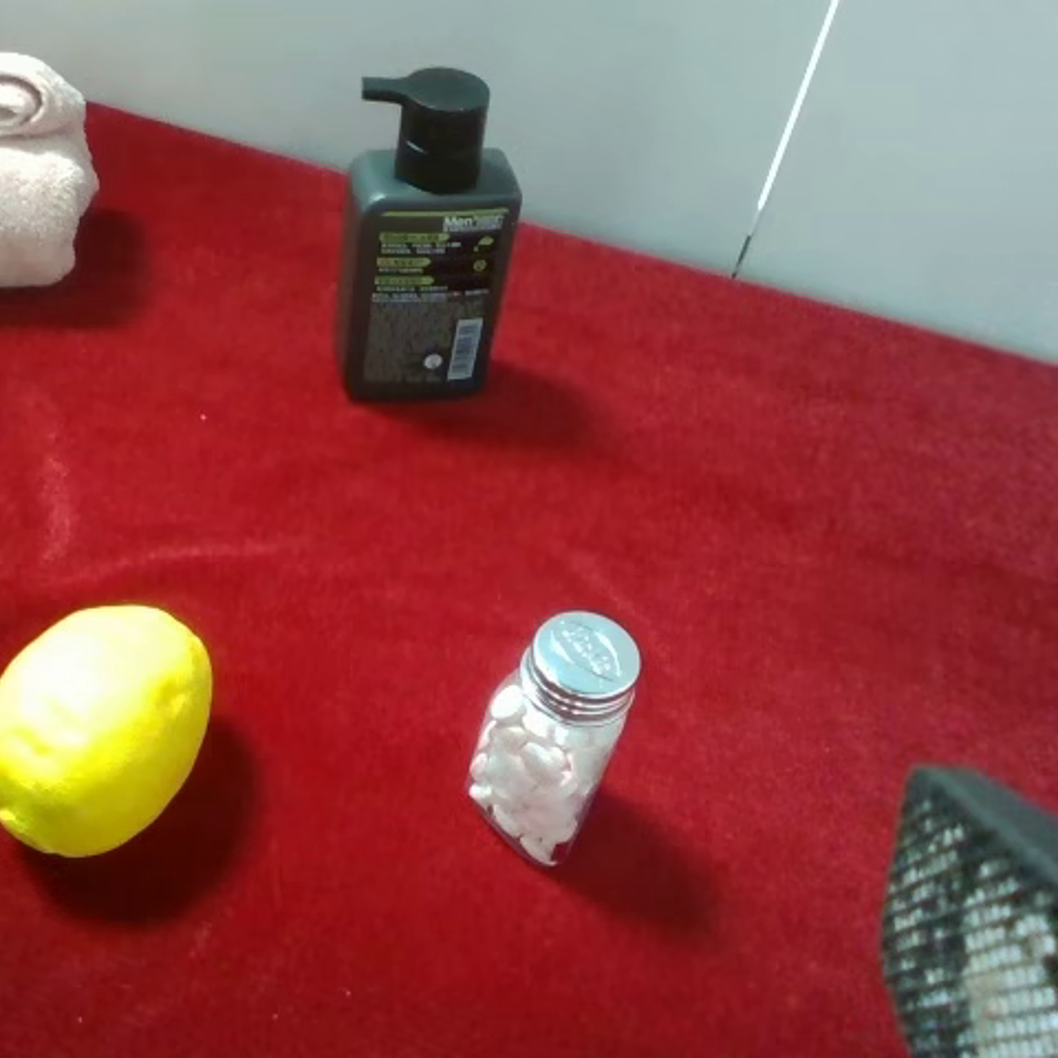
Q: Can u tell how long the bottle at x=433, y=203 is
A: 13.5 centimetres
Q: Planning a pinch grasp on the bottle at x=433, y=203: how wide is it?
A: 6.6 centimetres
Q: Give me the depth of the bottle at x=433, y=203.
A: 50.5 centimetres
